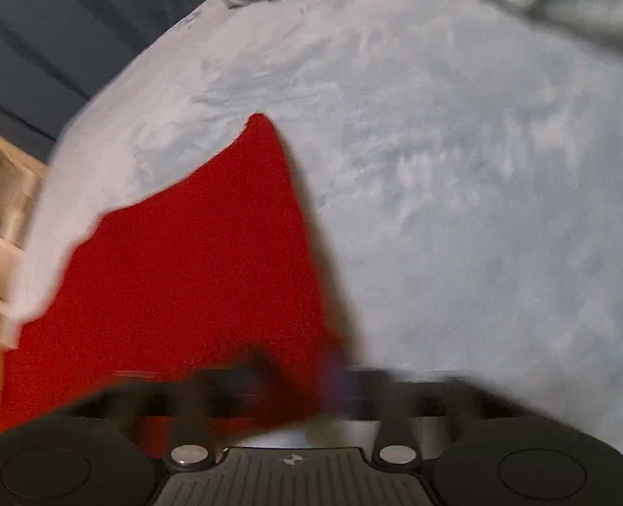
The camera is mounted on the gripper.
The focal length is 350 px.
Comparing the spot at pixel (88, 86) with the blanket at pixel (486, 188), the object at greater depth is the spot at pixel (88, 86).
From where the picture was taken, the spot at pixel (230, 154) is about 31 cm away.
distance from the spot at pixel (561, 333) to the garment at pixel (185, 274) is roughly 26 cm
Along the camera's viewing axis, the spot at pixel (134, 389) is 8 cm out.
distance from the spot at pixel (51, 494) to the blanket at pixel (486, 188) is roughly 24 cm
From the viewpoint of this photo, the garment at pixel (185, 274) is 27 cm away.
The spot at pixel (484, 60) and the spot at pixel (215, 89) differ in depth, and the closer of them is the spot at pixel (484, 60).
